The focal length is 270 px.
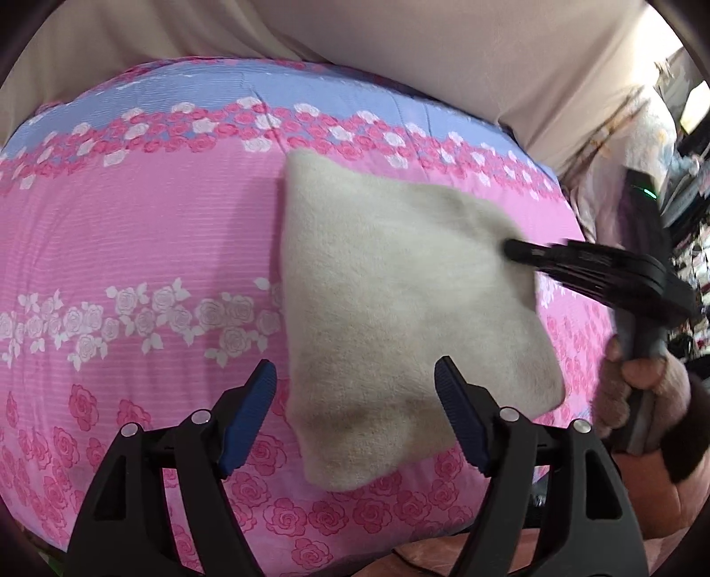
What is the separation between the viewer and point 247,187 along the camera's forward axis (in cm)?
26.5

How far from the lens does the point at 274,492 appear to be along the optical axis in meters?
0.17

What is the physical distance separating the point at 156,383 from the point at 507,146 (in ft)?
2.63

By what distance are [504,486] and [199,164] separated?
35.4 centimetres

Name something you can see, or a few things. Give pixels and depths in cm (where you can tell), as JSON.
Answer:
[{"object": "pink floral bedspread", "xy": [147, 240], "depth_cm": 20.4}, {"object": "small cream fleece garment", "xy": [391, 311]}]

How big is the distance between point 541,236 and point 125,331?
2.145ft

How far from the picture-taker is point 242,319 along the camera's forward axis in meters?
0.22

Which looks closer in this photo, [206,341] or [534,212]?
[206,341]

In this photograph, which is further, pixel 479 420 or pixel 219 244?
pixel 219 244

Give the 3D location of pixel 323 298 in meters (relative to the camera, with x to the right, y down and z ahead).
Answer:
(-0.020, 0.005, 0.187)

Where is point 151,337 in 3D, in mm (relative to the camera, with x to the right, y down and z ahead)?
(-167, 38, 179)

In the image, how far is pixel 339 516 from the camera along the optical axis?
170mm

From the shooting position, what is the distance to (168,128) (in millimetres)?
254

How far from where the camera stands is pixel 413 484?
200 mm

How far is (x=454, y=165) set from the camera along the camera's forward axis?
421 millimetres

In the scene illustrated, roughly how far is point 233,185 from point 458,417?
0.948 feet

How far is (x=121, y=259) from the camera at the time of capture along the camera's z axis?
0.19 metres
